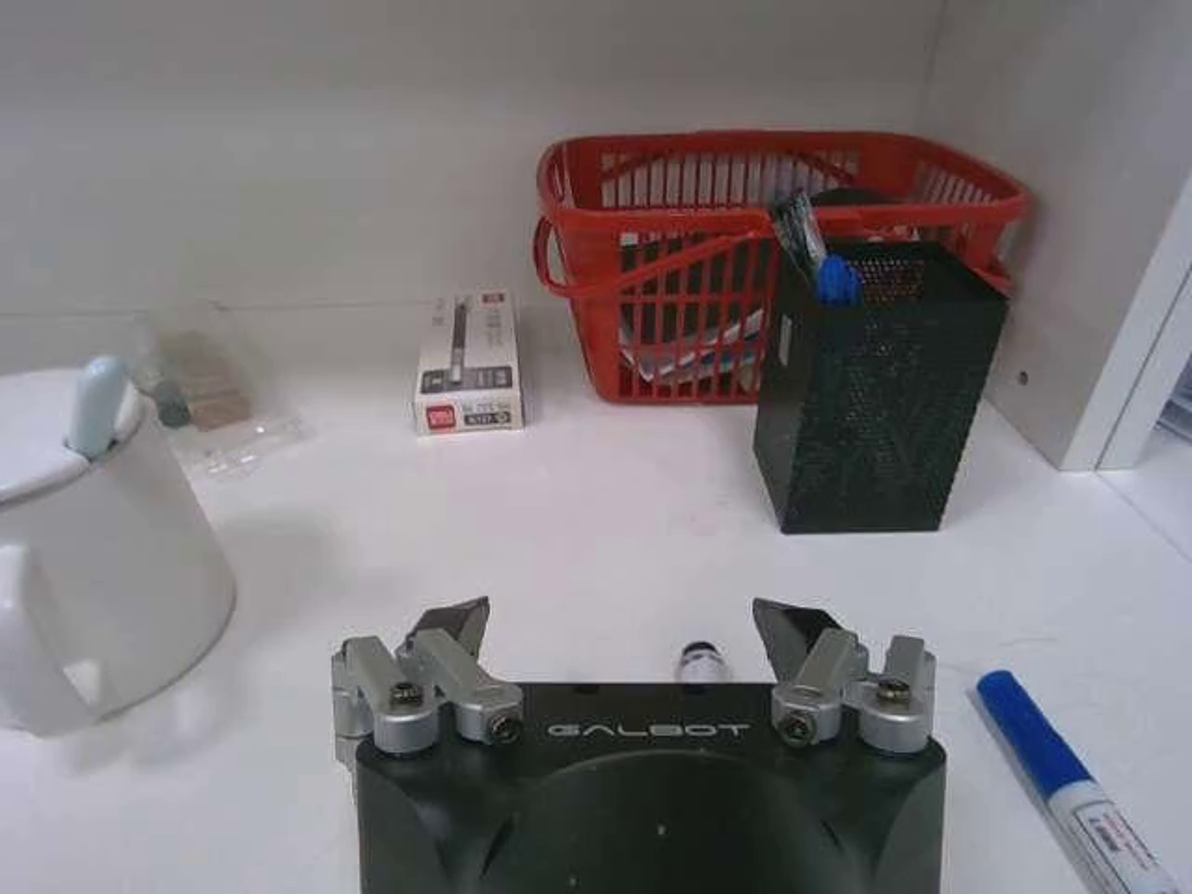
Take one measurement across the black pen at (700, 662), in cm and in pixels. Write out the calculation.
True size ≈ 1.7 cm
Opposite edges: (678, 662), (725, 662)
Apparent size = 725 − 678 = 47 px
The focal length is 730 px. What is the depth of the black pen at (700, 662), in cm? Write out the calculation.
Depth = focal length × true size / apparent size = 730 × 1.7 / 47 = 26.4 cm
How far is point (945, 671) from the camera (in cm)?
26.3
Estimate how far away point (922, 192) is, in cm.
45.9
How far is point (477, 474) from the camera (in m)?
0.366
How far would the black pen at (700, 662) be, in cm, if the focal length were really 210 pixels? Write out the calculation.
Depth = focal length × true size / apparent size = 210 × 1.7 / 47 = 7.6 cm
